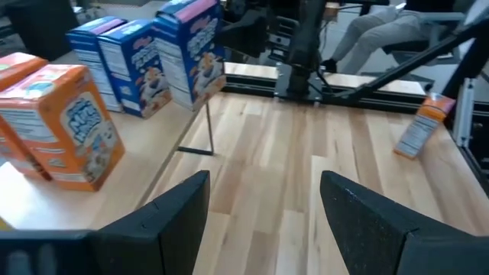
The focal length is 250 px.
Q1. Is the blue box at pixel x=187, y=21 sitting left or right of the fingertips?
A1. Left

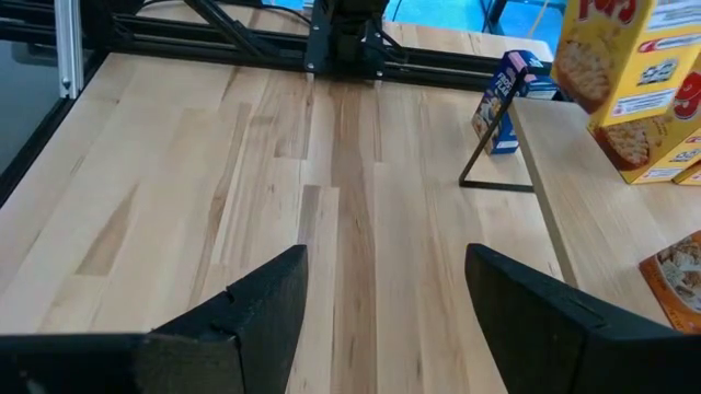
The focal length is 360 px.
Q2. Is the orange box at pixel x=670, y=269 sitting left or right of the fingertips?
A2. Right

